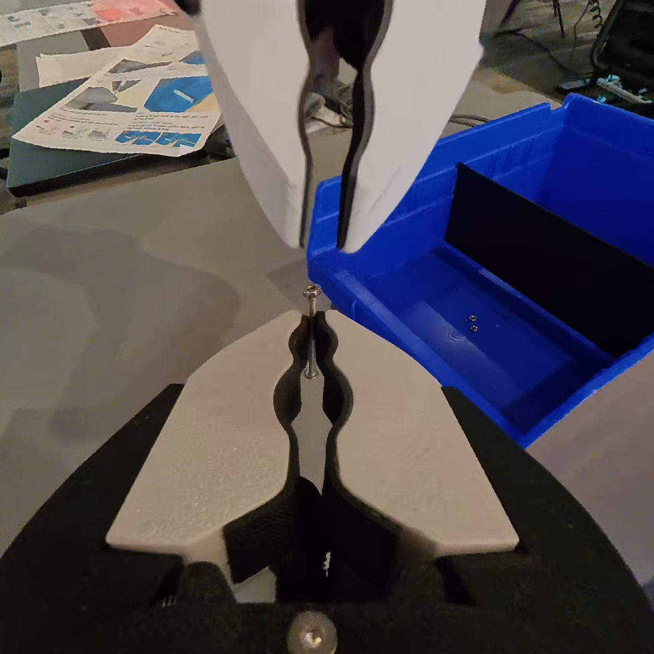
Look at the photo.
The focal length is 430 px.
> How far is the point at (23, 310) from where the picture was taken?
36.2 centimeters
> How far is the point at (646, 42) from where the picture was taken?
170.7 centimeters
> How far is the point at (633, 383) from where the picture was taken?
31.4 centimeters
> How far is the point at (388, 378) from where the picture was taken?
9.9 centimeters
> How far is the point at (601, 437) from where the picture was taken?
28.5 centimeters
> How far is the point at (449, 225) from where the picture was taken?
40.3 centimeters
